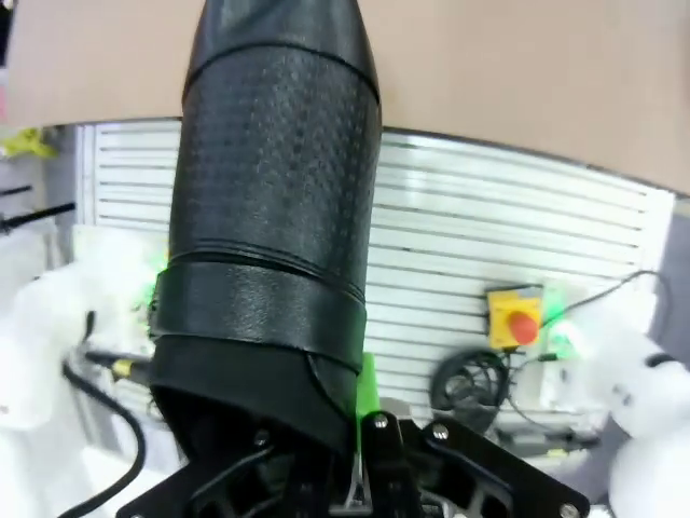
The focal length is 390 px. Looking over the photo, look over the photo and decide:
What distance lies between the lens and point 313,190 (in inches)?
4.07

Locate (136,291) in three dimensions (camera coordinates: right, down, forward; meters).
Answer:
(-0.328, 0.041, 0.557)

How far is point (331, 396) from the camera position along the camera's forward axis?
0.098 metres

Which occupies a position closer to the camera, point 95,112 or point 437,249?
point 95,112

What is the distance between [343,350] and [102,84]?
0.509 m

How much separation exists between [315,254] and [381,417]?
0.165 ft

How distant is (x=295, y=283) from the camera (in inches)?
3.82

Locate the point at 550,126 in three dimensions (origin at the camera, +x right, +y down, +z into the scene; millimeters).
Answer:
(229, -155, 378)

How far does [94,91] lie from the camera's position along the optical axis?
1.341ft

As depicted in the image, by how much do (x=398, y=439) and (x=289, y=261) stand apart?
0.055m

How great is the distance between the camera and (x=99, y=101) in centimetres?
41.3

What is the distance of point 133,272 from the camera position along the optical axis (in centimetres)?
56.7

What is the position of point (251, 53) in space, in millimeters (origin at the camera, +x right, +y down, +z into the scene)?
(-28, -64, 103)

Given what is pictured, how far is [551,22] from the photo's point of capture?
33.9cm

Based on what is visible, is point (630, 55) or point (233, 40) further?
point (630, 55)

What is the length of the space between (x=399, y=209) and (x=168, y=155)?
374 mm

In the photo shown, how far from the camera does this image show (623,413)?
38.5 centimetres

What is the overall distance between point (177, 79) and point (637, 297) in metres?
0.775

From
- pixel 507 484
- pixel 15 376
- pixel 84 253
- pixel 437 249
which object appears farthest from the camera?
pixel 84 253

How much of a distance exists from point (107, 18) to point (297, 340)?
21.30 inches

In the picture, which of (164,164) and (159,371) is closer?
(159,371)

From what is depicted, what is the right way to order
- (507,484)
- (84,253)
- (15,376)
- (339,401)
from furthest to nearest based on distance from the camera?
(84,253) → (15,376) → (339,401) → (507,484)

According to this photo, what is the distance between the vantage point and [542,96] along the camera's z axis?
0.368 meters
